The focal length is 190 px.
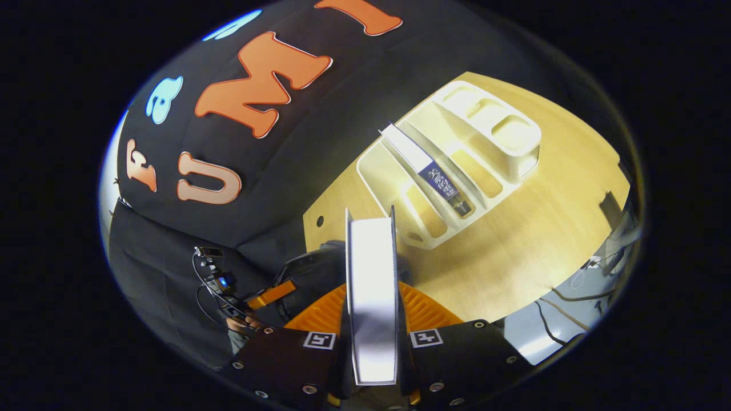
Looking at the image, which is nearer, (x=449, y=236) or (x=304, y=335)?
(x=304, y=335)

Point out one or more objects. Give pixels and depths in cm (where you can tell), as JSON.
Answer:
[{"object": "bookshelf", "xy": [485, 137]}, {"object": "white book", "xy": [371, 297], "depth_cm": 11.1}, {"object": "bag", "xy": [311, 268], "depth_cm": 39.3}]

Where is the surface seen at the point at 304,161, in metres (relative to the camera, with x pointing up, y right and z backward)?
(0.214, -0.241, -0.659)

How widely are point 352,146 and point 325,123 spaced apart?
175 mm

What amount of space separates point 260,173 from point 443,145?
2.104 ft

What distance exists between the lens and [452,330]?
2.41 inches

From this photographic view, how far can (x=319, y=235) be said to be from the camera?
777mm

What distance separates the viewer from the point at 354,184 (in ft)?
2.335

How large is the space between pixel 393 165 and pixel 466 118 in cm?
23.0

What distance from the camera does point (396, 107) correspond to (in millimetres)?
579

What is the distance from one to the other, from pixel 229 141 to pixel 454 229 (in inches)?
28.62

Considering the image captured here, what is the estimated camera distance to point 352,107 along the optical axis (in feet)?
1.725

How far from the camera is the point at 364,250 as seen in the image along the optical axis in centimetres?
12.7

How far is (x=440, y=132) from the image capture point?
39.6 cm

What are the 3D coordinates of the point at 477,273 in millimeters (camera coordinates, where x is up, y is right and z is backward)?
(-164, 252, -339)

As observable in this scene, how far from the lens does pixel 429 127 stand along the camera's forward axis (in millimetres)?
379

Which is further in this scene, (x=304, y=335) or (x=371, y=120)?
(x=371, y=120)

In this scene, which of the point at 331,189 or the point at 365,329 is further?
the point at 331,189
